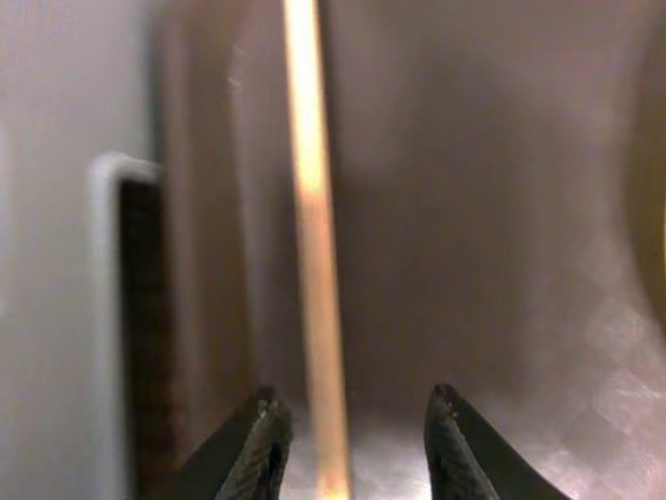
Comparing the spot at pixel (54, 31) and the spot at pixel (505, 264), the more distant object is the spot at pixel (505, 264).
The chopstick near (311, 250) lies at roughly 11.5 cm from the camera.
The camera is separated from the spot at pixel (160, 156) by 11.5 cm.
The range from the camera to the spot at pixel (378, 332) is 11.4 cm.
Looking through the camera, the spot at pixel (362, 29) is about 12.0 cm away.
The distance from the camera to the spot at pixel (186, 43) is 12.0 cm.
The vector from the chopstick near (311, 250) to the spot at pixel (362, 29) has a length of 6.1 cm.
